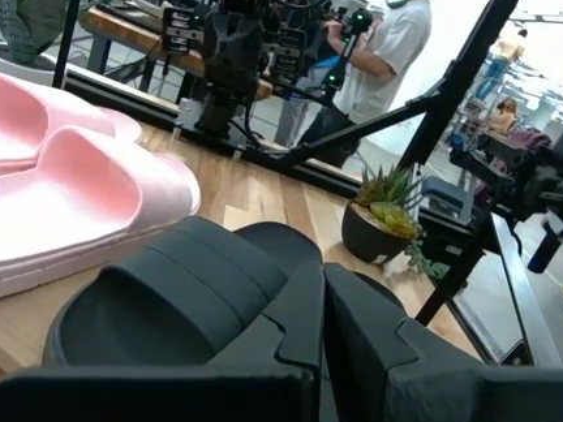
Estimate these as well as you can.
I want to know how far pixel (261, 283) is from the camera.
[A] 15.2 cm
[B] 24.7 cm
B

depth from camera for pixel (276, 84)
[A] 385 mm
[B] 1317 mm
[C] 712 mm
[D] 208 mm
C

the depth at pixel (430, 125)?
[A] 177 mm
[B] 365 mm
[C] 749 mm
C

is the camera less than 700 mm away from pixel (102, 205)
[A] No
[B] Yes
B

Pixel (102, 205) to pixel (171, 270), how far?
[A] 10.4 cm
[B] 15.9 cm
A

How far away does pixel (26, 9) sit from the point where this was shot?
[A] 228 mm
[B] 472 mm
B

